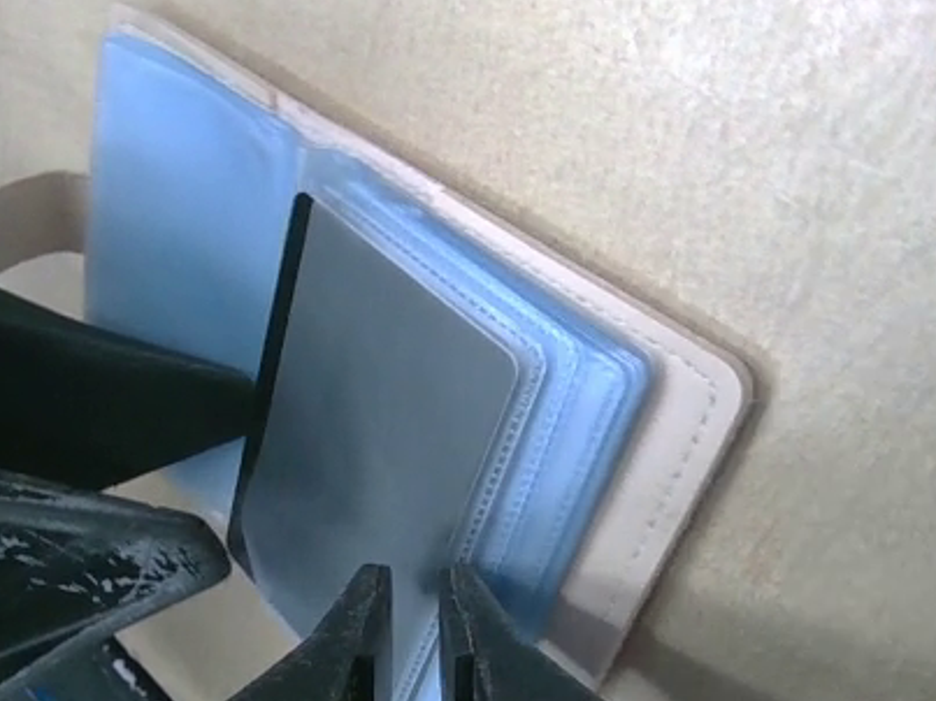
(1) Please report the distance between the fingertips and the dark grey VIP card seen at <386, 391>. No need to be exact.
Solution: 3 cm
